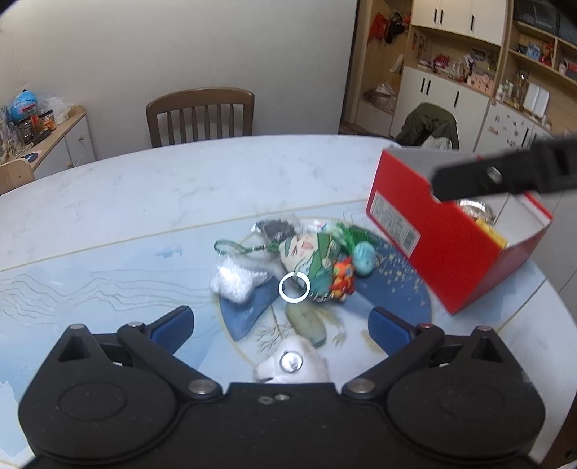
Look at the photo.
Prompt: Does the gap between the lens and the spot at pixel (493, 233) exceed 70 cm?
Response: No.

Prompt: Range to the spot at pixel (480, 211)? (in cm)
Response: 38 cm.

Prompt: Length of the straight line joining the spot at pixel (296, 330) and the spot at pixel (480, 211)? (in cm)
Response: 39 cm.

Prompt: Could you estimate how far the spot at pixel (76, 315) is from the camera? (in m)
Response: 0.23 m.

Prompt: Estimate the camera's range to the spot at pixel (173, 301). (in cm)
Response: 26 cm.

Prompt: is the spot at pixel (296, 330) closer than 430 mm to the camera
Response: Yes.

